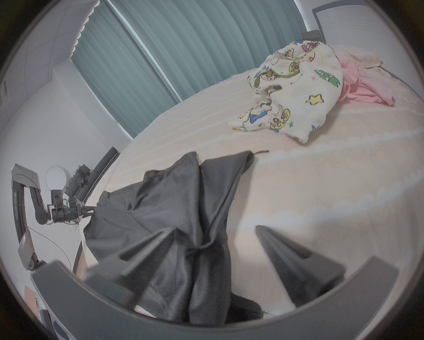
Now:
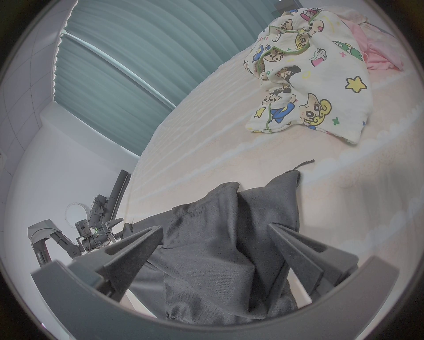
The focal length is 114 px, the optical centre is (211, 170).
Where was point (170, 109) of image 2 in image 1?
[175, 101]
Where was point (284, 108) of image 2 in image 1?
[259, 113]
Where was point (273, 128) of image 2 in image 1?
[247, 127]
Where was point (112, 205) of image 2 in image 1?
[94, 178]
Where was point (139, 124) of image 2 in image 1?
[142, 107]
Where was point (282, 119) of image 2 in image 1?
[255, 121]
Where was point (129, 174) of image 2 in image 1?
[118, 153]
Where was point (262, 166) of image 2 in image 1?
[231, 151]
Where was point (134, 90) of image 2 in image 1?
[148, 74]
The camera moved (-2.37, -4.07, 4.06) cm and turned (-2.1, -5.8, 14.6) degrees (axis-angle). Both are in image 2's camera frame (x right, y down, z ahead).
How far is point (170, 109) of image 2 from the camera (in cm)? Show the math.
Same point in image 1: (175, 101)
Lens distortion: too large to triangulate
Depth by eye ≈ 145.8 cm
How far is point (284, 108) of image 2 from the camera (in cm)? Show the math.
Same point in image 1: (259, 113)
Lens distortion: too large to triangulate
Depth by eye ≈ 12.1 cm
